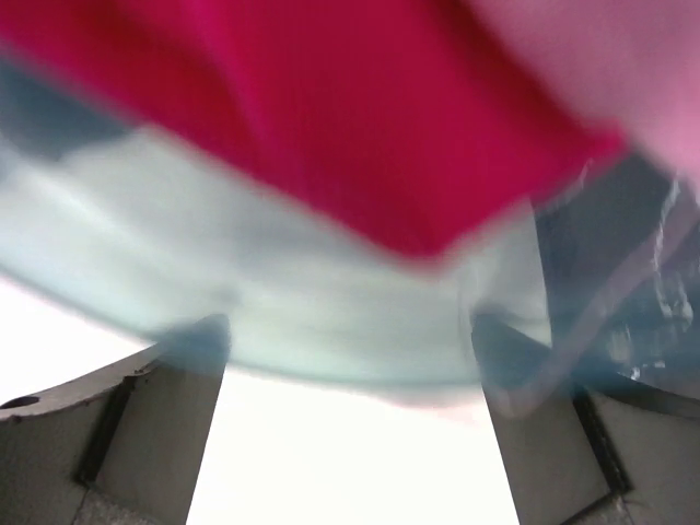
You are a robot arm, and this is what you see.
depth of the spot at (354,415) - 19.8cm
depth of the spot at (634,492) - 6.5cm
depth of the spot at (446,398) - 18.9cm
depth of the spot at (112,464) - 7.8cm
